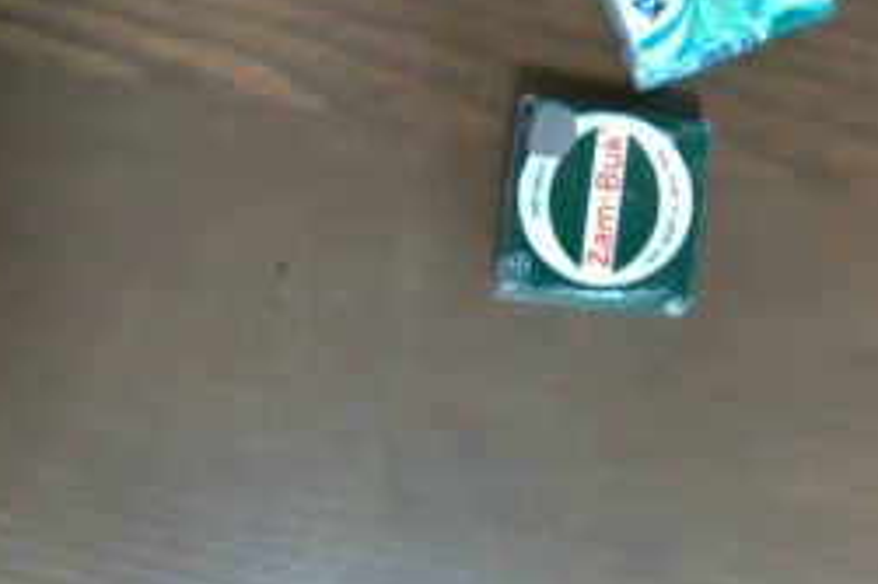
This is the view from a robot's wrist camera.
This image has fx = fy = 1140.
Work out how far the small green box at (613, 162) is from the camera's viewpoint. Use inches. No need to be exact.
14 in
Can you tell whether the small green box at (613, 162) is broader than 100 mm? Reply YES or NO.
NO
